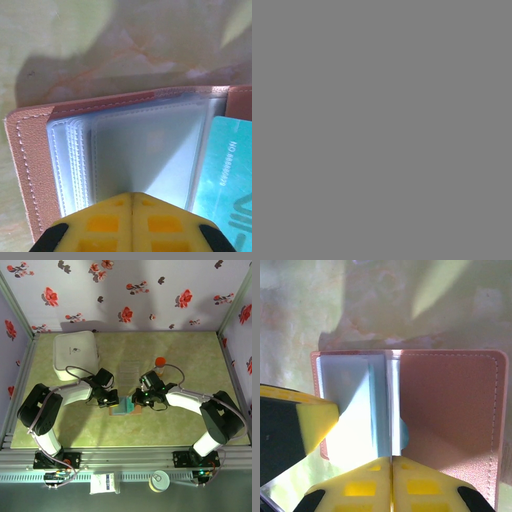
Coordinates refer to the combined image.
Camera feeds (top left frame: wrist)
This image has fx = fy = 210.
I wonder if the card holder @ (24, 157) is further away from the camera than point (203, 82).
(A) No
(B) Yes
A
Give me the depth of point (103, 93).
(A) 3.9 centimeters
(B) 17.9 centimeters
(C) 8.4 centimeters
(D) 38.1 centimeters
C
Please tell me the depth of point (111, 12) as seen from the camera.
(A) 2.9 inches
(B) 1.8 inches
A
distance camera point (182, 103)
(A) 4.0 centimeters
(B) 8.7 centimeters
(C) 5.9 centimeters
B
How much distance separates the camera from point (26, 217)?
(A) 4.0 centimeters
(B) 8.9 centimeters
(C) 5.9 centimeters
B
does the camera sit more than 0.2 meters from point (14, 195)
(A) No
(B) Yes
A
